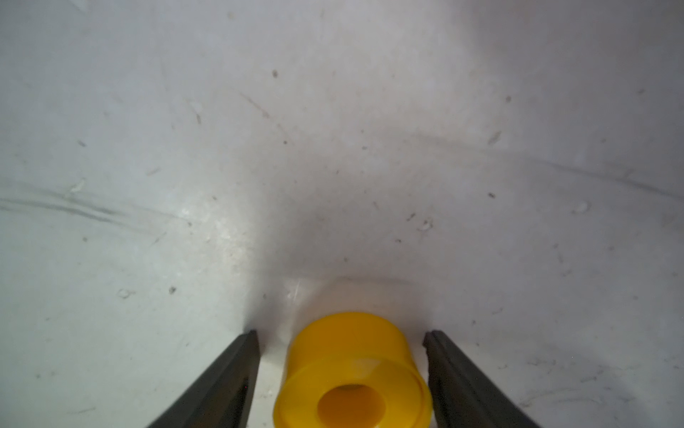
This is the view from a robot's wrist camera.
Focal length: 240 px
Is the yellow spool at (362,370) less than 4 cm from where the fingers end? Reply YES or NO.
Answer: YES
